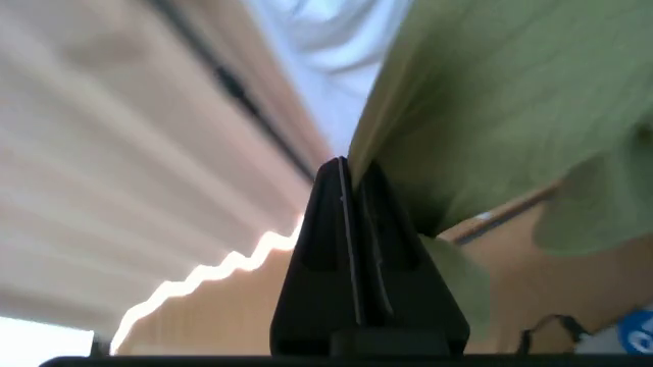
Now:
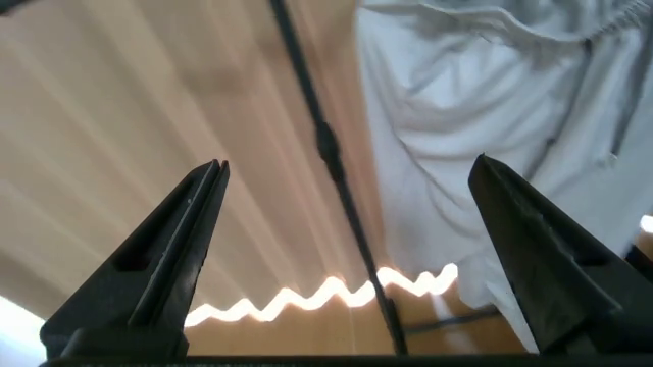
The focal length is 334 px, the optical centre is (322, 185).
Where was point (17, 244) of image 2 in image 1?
out of view
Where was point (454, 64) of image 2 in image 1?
out of view
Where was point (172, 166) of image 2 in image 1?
[104, 150]
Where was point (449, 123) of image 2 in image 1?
[341, 33]
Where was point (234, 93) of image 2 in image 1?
[135, 58]
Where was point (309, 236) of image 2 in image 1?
[266, 179]
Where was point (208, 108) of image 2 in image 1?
[115, 81]
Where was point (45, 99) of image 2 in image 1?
out of view
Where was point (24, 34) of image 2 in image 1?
out of view
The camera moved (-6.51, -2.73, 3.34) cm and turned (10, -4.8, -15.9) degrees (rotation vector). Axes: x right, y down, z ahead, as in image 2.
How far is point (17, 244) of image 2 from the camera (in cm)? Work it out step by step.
Match in image 1: out of view, so can't triangulate
Estimated depth ≈ 97.7 cm
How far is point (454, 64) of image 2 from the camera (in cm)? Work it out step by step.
Match in image 1: out of view, so can't triangulate
Estimated depth ≈ 42.3 cm
